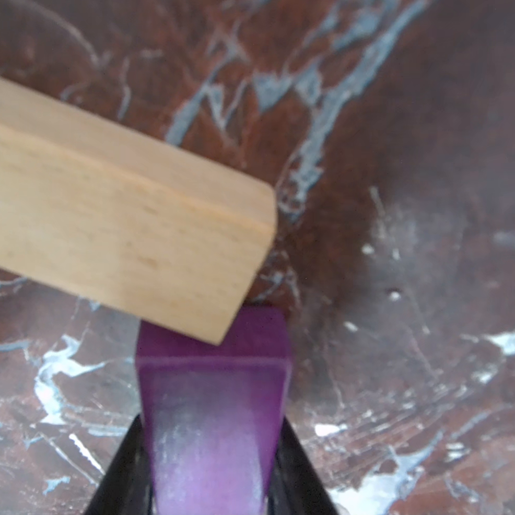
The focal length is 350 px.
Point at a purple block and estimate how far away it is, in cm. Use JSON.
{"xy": [210, 389], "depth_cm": 6.7}
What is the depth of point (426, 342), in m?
0.075
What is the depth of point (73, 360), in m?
0.094
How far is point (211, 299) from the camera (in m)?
0.057
